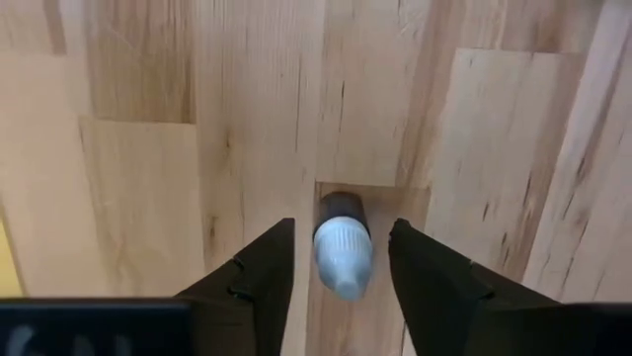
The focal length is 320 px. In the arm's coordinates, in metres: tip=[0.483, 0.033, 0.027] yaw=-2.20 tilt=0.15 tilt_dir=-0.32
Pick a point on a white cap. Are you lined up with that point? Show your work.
White cap: at (343, 247)
Where the gripper would land: (348, 236)
Gap right in the picture ≈ -0.002 m
Gap up in the picture ≈ 0.005 m (as if seen from straight overhead; perspective puts the point's pixel below the landing spot)
Picture right, in the arm's axes = (cos(yaw), sin(yaw)) = (cos(-2.20), sin(-2.20)) = (-0.589, -0.808)
Picture up, in the arm's axes = (-sin(yaw), cos(yaw)) = (0.808, -0.589)
Move = gap right · picture right + gap up · picture up = -0.002 · (-0.589, -0.808) + 0.005 · (0.808, -0.589) = (0.005, -0.001) m
Target = tip + move = (0.483, 0.033) + (0.005, -0.001) = (0.488, 0.032) m
Length of the move = √(0.005² + (-0.001)²) = 0.005 m
Lined up (within 0.02 m)? 0.005 < 0.02, so yes
